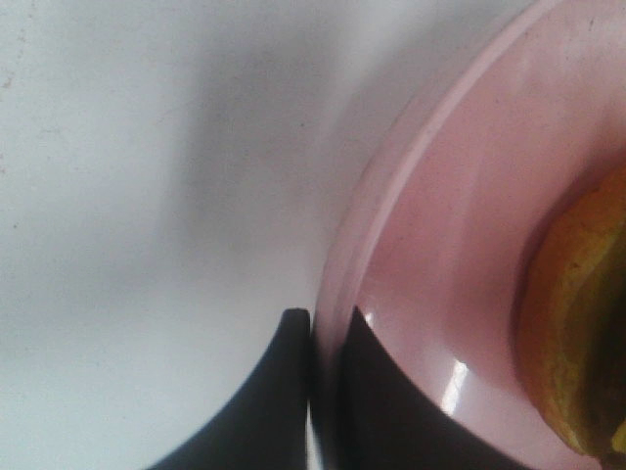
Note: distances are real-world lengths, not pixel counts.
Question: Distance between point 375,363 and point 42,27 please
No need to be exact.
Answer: 11 cm

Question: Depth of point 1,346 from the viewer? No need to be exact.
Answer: 13 cm

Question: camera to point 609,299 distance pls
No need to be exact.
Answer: 13 cm

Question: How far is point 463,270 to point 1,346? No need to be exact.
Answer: 13 cm

